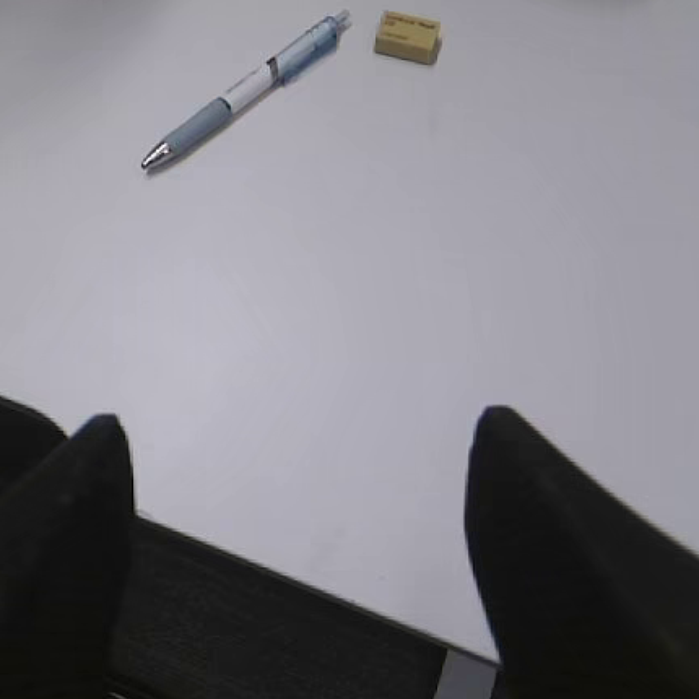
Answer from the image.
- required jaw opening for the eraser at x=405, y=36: 2.3 centimetres
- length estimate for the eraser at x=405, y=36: 3.3 centimetres
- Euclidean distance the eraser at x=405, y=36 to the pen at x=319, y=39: 4.6 centimetres
